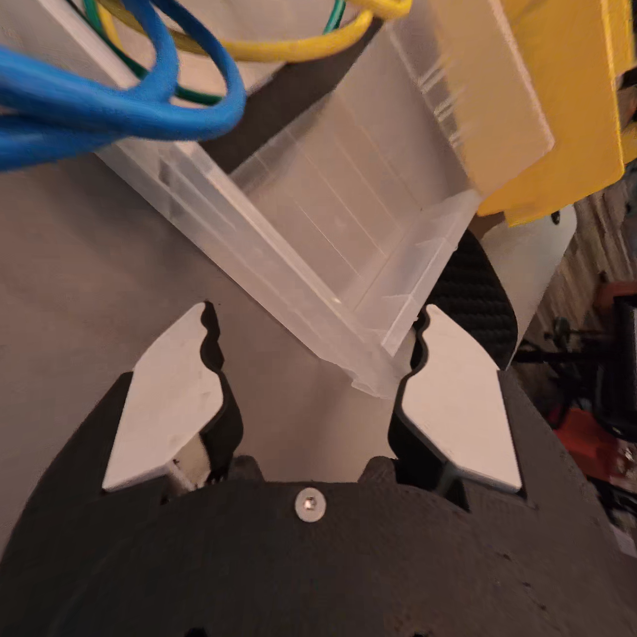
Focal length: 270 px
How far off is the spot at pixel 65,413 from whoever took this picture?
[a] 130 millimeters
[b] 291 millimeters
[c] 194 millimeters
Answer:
a
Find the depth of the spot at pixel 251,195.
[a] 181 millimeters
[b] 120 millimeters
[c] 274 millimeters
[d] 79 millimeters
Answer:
a
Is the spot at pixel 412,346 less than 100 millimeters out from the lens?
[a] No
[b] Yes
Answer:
a
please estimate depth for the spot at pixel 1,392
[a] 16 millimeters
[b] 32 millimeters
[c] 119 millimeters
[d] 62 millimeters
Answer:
c
